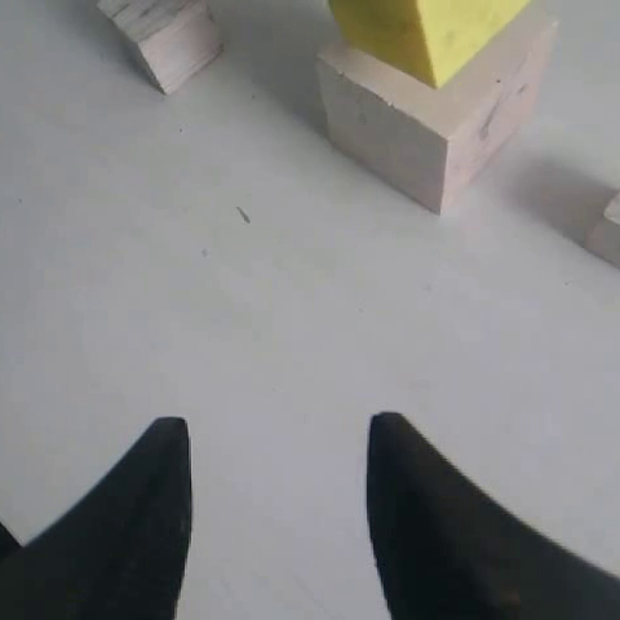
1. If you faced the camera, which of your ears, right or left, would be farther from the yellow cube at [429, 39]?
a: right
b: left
a
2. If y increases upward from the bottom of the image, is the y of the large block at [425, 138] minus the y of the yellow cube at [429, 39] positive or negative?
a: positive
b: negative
b
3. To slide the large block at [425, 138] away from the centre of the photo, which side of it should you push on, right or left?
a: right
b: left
b
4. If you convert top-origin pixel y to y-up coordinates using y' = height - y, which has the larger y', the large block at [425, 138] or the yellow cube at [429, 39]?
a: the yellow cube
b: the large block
a
